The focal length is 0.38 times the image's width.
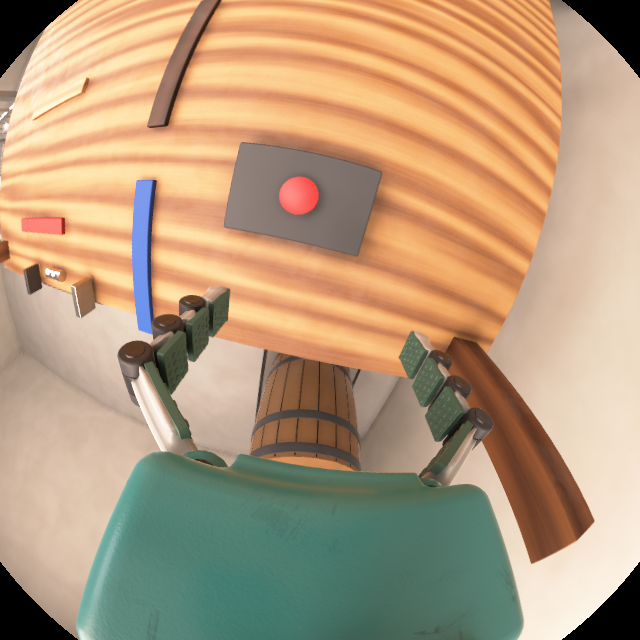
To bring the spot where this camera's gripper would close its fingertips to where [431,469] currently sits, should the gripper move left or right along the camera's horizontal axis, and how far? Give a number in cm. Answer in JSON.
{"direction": "right", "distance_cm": 3.8}

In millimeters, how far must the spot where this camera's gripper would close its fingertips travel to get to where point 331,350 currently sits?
175

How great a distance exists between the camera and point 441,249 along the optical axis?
0.254m

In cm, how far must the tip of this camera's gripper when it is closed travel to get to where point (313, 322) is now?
15.1

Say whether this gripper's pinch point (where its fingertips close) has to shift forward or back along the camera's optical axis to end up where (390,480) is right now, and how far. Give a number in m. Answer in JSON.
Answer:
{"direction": "back", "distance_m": 0.104}

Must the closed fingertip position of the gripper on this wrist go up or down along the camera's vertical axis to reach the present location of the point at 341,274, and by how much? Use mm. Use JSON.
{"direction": "up", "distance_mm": 55}

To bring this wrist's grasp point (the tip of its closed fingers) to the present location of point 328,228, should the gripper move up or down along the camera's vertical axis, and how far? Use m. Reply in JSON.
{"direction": "up", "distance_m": 0.091}

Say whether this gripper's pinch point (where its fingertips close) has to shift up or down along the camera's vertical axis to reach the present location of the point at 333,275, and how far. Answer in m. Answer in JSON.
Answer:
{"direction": "up", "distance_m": 0.054}

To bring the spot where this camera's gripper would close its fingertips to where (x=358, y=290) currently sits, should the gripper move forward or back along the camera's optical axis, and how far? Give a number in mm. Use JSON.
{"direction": "forward", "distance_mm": 131}

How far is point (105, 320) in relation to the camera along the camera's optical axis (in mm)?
1225

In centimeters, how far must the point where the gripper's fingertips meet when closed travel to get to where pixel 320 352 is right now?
17.6

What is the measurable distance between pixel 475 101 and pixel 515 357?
2.312ft

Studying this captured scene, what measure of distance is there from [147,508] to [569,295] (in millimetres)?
799

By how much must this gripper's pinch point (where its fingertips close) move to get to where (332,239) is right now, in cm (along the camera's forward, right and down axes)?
(7.5, 1.2, -8.1)

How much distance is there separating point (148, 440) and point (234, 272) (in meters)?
2.296

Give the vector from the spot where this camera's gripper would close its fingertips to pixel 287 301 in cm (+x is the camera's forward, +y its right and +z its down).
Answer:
(13.8, -3.9, -2.5)

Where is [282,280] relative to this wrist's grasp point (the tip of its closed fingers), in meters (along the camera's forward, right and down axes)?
(0.126, -0.043, -0.049)

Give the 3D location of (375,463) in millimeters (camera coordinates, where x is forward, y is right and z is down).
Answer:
(1320, 352, 910)

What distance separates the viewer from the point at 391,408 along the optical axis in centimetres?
135.6

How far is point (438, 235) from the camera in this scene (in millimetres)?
246
